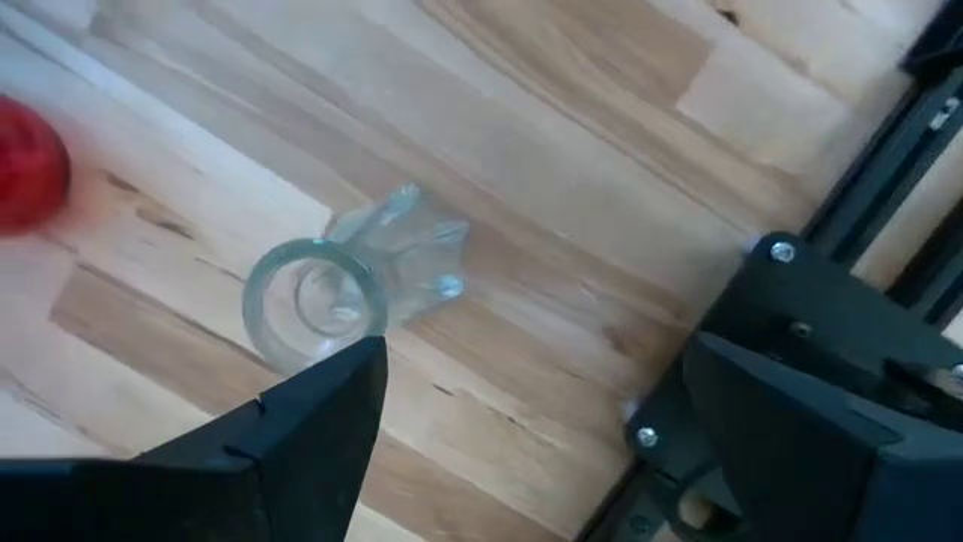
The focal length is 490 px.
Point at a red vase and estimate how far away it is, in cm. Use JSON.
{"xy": [35, 164], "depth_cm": 22.2}
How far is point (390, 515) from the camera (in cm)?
27.2
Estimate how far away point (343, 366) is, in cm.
8.6
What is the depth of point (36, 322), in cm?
25.6
